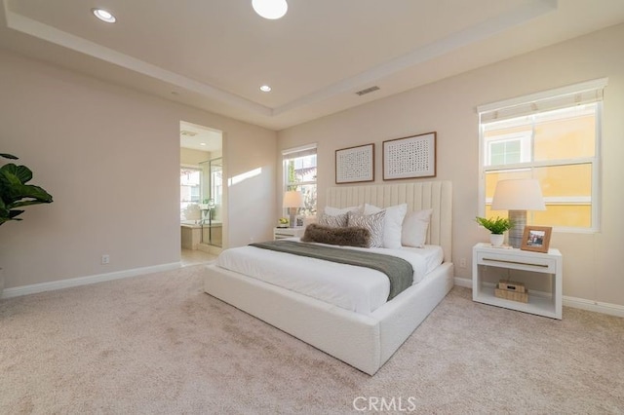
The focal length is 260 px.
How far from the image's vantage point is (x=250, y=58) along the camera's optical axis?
10.1ft

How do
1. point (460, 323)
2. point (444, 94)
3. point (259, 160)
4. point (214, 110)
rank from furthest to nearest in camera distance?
point (259, 160), point (214, 110), point (444, 94), point (460, 323)

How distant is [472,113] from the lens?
123 inches

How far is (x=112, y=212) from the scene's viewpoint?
3.49m

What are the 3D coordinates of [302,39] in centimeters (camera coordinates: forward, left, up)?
(274, 10, 179)

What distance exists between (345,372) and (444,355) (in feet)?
2.37

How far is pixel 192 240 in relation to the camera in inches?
236

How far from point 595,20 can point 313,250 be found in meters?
3.31

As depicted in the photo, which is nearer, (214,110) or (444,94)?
(444,94)

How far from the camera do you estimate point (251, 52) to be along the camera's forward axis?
2.96 metres

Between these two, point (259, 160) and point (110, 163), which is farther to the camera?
point (259, 160)

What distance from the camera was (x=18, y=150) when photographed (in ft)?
9.31

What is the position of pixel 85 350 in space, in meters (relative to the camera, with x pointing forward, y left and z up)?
(1.82, 1.60, -1.01)

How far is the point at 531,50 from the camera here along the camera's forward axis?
2.71 metres

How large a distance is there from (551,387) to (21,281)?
189 inches

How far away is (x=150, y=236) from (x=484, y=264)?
435 centimetres

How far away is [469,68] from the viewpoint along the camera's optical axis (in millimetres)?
3068

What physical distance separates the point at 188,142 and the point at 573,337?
744cm

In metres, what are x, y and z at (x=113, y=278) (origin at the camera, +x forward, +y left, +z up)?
(3.46, 2.67, -0.95)

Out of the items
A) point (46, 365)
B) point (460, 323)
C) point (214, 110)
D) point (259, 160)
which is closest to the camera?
point (46, 365)

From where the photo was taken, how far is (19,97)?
2844 mm

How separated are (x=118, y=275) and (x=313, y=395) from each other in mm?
3387
